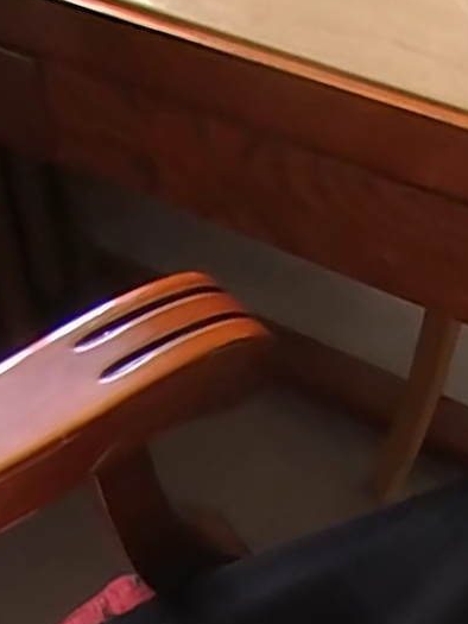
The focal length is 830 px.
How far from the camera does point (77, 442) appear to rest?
13.90 inches

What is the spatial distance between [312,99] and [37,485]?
0.229 m

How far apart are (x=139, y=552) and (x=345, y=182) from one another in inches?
9.01

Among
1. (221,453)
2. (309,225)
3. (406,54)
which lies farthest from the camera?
(221,453)

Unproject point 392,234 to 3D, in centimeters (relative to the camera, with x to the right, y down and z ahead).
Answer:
(9.0, -4.4, 46.1)

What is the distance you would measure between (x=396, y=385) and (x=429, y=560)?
54.7 centimetres

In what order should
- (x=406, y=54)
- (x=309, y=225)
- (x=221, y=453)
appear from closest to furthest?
(x=406, y=54) < (x=309, y=225) < (x=221, y=453)

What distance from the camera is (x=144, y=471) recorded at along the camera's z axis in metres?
0.434

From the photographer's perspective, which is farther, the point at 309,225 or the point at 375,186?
the point at 309,225

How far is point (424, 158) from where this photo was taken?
476 mm

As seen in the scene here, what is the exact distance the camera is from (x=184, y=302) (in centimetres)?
39.2

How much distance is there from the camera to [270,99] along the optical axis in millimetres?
444

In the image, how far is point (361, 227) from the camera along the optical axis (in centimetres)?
47.0

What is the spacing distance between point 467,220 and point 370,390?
578mm

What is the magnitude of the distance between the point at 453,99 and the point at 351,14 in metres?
0.099

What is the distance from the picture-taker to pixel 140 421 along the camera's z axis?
14.58 inches

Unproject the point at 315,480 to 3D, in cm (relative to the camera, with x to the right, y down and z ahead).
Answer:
(10.2, 20.8, 102.8)

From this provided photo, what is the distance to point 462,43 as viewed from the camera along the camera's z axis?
46.2 cm

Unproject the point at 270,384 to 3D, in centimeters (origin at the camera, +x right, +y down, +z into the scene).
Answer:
(4.3, 8.3, 95.9)

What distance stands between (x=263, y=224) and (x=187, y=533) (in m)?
0.192

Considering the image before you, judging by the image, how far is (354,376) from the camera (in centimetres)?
98.3
